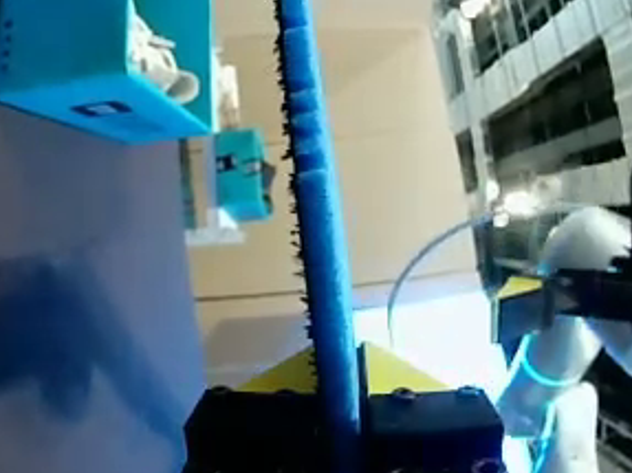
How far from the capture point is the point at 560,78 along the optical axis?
534.5 centimetres

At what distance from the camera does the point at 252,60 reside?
256.3cm

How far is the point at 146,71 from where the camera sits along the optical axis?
470 millimetres

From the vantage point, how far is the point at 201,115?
66.7cm

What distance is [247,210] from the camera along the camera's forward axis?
5.837ft

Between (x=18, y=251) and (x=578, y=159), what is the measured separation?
6.265 m

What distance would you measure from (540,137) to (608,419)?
4.177 metres

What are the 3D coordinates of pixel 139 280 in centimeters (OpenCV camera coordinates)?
(-27.6, 7.5, 69.6)

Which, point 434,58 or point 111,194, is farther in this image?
point 434,58

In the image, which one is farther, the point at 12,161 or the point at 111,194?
the point at 111,194

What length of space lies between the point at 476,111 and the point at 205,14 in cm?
709.8

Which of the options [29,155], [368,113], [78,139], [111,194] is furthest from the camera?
[368,113]

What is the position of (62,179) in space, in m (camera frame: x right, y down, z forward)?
(-0.283, -0.054, 0.462)

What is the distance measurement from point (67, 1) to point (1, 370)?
0.313 m

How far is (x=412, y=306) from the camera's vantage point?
6.988ft

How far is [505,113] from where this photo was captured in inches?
263.64

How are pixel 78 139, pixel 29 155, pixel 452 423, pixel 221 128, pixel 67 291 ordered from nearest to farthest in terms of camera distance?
pixel 452 423, pixel 29 155, pixel 67 291, pixel 78 139, pixel 221 128

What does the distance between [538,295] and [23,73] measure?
1.316 ft

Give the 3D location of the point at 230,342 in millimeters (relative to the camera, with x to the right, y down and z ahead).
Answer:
(-423, 527, 2239)

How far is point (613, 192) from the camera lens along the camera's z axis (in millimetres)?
4645

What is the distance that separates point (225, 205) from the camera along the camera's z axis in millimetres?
1695

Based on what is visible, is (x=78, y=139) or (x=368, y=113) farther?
(x=368, y=113)

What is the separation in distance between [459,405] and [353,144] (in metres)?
2.494
